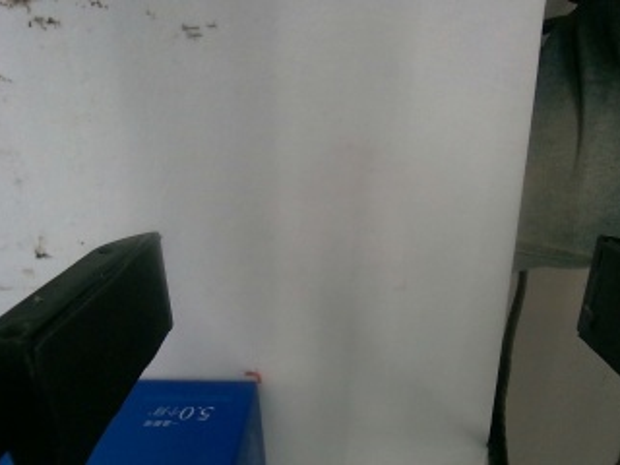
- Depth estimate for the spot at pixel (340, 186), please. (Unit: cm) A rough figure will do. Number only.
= 22
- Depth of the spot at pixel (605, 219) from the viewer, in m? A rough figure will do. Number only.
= 0.32
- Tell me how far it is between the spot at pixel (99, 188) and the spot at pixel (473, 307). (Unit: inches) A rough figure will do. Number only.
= 8
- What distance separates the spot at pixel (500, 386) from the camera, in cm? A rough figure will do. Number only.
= 26
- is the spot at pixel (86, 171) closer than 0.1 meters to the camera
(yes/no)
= no
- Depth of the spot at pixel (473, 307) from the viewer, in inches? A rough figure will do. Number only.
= 9
